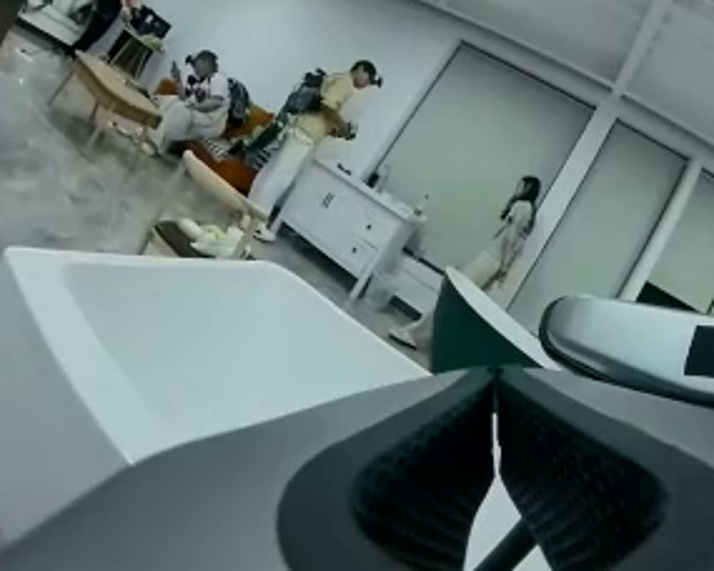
Q: Could you estimate how far the tub near x=169, y=341 is from the camera (m)? No need to be exact.
A: 0.7 meters.
Q: Between the surface at x=492, y=512 and the surface at x=685, y=53, which is at greater depth?
A: The surface at x=685, y=53.
Q: How far back from the surface at x=635, y=116 is the surface at x=294, y=11 along the optical axis (m)? No need to be exact.
A: 1.3 meters.
Q: What's the camera's distance to the surface at x=667, y=11 (m)? No need to be exact.
A: 1.4 meters.
Q: What's the z-distance of the surface at x=622, y=106 from the camera (m)? No need to be exact.
A: 2.5 meters.
Q: Say the depth of the surface at x=351, y=241. I need it in m. No need to be exact.
A: 3.1 meters.
